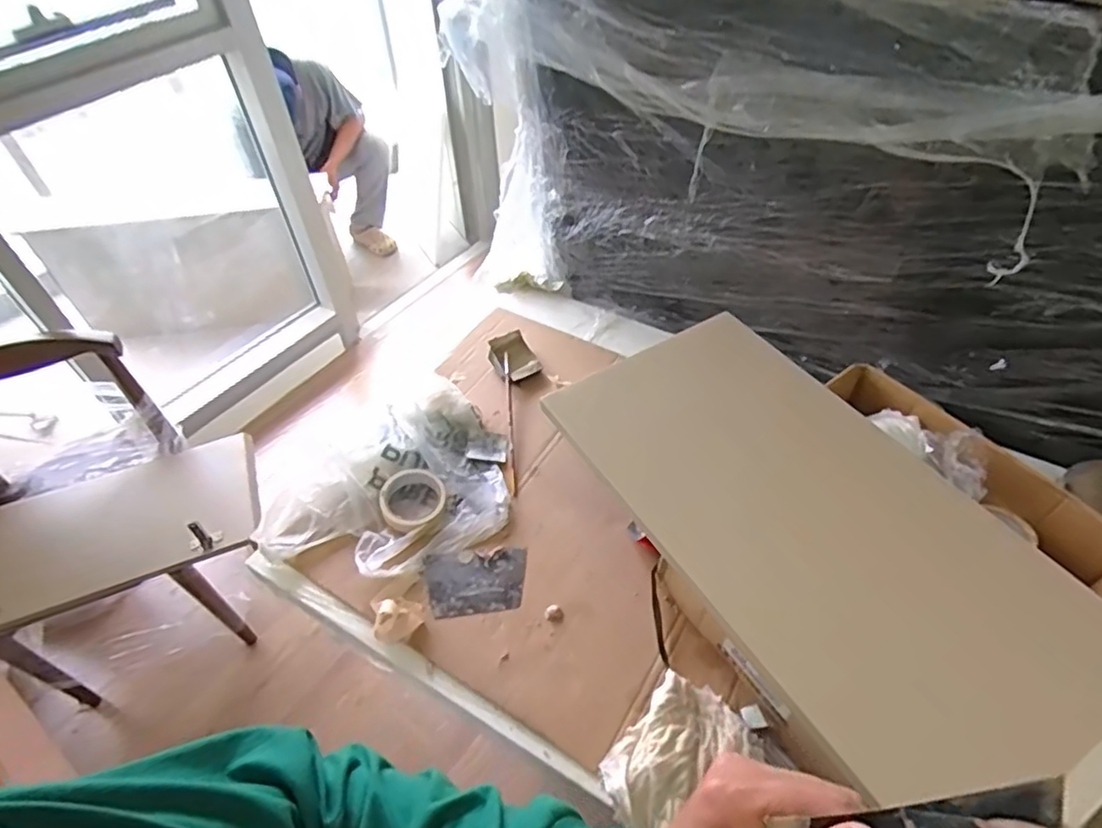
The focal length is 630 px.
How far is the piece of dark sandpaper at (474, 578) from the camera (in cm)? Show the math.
Endpoints: (426, 586), (525, 574)
True size ≈ 13.9 cm
Size in the image = sqrt((525 - 426)^2 + (586 - 574)^2) = 100 px
Distance = focal length * true size / size in the image = 630 * 13.9 / 100 = 87.6 cm
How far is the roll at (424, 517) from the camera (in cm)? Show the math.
Endpoints: (379, 501), (446, 501)
True size ≈ 10.1 cm
Size in the image = 446 - 379 = 67 px
Distance = focal length * true size / size in the image = 630 * 10.1 / 67 = 95.0 cm
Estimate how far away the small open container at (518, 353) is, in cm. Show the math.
Endpoints: (500, 335), (524, 380)
True size ≈ 9.2 cm
Size in the image = sqrt((524 - 500)^2 + (380 - 335)^2) = 51 px
Distance = focal length * true size / size in the image = 630 * 9.2 / 51 = 113.6 cm
